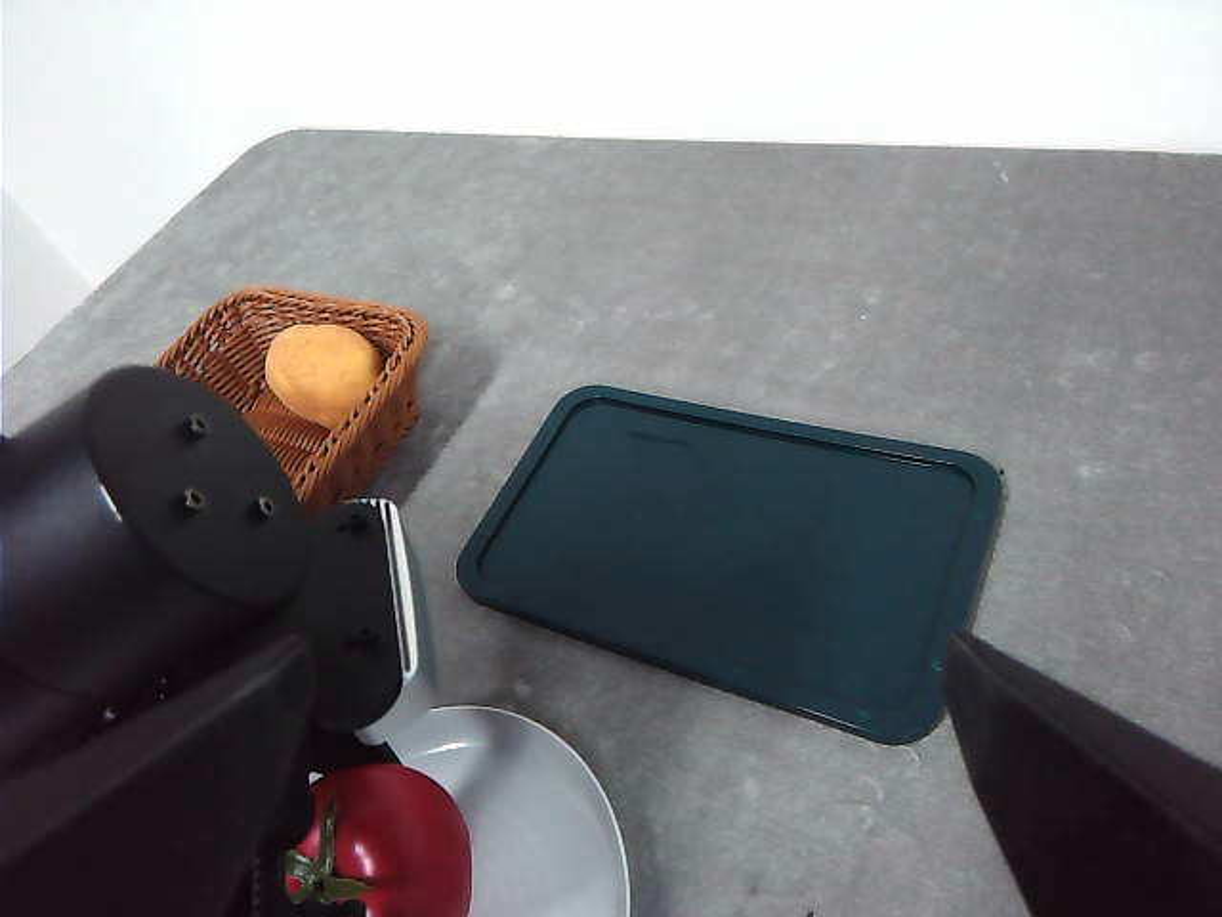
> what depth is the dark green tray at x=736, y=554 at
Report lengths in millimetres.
457 millimetres
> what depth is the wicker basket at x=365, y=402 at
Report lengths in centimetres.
51.9 centimetres
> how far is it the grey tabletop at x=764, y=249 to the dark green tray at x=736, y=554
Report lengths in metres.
0.260 metres
